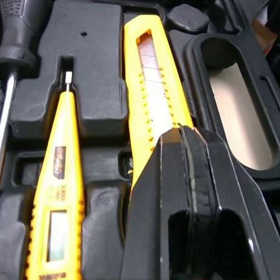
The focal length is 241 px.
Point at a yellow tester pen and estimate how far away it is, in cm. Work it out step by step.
Pixel: (55, 200)
Endpoints: (38, 180), (83, 184)
Size in the image = sqrt((83 - 38)^2 + (184 - 180)^2) = 45 px
Real size ≈ 1.6 cm
Depth = focal length * real size / size in the image = 241 * 1.6 / 45 = 8.6 cm
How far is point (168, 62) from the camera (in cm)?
12.4
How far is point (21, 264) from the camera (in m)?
0.075
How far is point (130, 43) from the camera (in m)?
0.129
